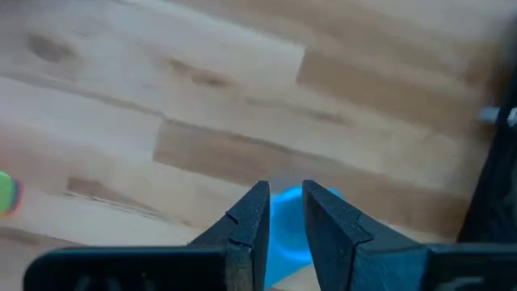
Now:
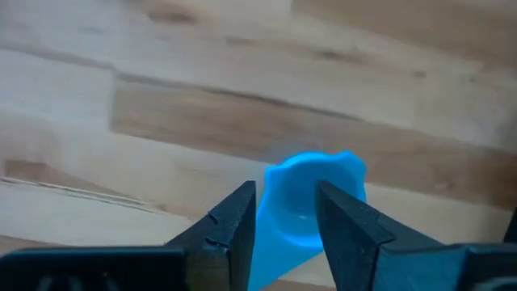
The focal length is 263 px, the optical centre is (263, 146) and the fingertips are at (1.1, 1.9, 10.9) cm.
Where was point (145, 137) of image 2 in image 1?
[179, 167]
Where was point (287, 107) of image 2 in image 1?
[290, 152]
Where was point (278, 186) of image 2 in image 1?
[279, 213]
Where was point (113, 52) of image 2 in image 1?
[164, 103]
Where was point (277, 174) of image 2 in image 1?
[279, 204]
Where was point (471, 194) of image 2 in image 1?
[424, 225]
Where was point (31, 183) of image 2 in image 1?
[86, 197]
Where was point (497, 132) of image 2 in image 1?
[443, 180]
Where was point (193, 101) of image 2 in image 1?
[219, 143]
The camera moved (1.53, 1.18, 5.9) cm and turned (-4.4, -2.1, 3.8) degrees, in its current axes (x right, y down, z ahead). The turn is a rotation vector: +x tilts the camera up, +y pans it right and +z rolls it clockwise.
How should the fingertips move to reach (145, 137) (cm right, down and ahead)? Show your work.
Same point in image 1: (179, 167)
Lens distortion: small
With the camera's turn undone = (179, 167) rotated by (4.4, 2.1, -3.8) degrees = (191, 152)
Shift in x = 191 − 145 = 46 px
Pixels from centre = 191 − 263 = -72 px
Depth = (focal length × move right − pixels from centre × move ahead) / shift = (263 × 1.53 − (-72) × 5.9) / 46 = (402.39 − (-424.8)) / 46 = 827.19 / 46 = 18.0 cm
Right of the camera = (x − centre x) × depth / focal length = (145 − 263) × 18.0 / 263 = -8.1 cm
Down from the camera = (y − centre y) × depth / focal length = (137 − 146) × 18.0 / 263 = -0.6 cm
From the fingertips = (right, down, depth) − fingertips = (-8.1, -0.6, 18.0) − (1.1, 1.9, 10.9) = (-9.2, -2.5, 7.1) cm
Between the fingers? no
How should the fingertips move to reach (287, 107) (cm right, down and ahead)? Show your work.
Same point in image 1: (290, 152)
Lens distortion: small
With the camera's turn undone = (290, 152) rotated by (4.4, 2.1, -3.8) degrees = (299, 130)
Shift in y = 130 − 107 = 23 px
Pixels from centre = 130 − 146 = -16 px
Depth = (focal length × move down − pixels from centre × move ahead) / shift = (263 × 1.18 − (-16) × 5.9) / 23 = (310.34 − (-94.4)) / 23 = 404.74 / 23 = 17.6 cm
Right of the camera = (x − centre x) × depth / focal length = (287 − 263) × 17.6 / 263 = 1.6 cm
Down from the camera = (y − centre y) × depth / focal length = (107 − 146) × 17.6 / 263 = -2.6 cm
From the fingertips = (right, down, depth) − fingertips = (1.6, -2.6, 17.6) − (1.1, 1.9, 10.9) = (0.5, -4.5, 6.7) cm
Between the fingers? no
